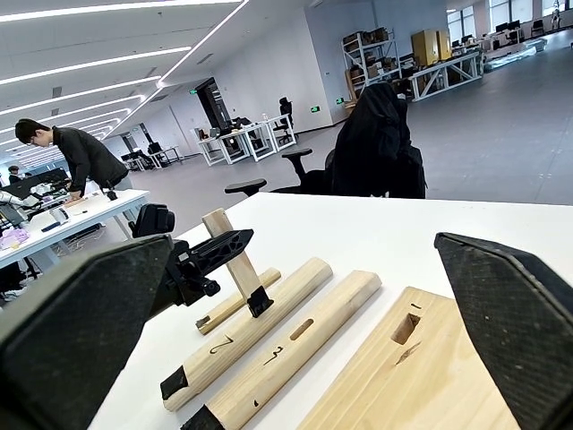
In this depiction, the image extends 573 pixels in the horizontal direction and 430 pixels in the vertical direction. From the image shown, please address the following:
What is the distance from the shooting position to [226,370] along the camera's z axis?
0.989 feet

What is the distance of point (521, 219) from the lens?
0.365 metres

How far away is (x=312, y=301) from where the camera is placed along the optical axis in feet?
1.170

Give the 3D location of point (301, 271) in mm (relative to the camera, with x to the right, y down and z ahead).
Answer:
(4, 65, 391)

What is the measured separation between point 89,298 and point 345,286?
29.2 cm

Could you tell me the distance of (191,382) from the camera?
0.285m

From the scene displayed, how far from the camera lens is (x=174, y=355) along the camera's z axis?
0.353 m

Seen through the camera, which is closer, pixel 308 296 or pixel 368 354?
pixel 368 354

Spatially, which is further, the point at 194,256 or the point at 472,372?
the point at 194,256

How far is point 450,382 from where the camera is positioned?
0.194m

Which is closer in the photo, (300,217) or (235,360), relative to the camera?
(235,360)

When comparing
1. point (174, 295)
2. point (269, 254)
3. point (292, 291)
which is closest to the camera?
point (174, 295)

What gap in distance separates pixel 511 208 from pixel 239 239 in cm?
38.6

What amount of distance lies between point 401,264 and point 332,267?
99 millimetres

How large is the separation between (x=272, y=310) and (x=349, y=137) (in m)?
1.034

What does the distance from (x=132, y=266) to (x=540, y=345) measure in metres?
0.097

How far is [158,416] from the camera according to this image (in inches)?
10.91

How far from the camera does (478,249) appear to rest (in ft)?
0.238

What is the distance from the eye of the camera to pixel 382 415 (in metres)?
0.190

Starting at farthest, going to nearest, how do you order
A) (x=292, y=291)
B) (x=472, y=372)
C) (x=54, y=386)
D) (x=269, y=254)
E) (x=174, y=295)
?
(x=269, y=254), (x=292, y=291), (x=174, y=295), (x=472, y=372), (x=54, y=386)

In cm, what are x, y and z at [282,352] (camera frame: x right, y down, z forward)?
(-1.6, 12.6, 27.3)

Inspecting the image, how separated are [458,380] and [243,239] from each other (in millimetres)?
244

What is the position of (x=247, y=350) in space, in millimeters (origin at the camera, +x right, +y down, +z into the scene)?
(-59, 144, 317)
